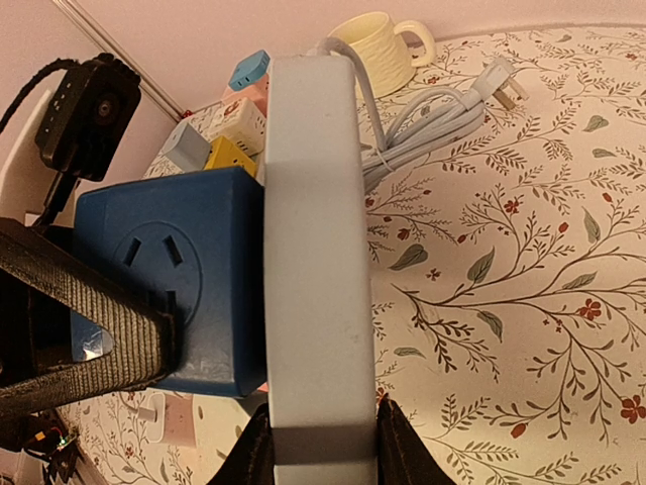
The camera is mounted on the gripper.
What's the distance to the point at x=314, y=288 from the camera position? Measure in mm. About 81 millimetres
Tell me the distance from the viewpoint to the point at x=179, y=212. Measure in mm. About 83 millimetres
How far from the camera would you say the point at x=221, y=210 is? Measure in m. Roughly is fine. About 0.08 metres
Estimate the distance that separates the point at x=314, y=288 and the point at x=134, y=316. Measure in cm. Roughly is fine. About 4 centimetres
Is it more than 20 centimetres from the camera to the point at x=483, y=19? Yep
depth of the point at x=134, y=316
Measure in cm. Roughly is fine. About 7 centimetres
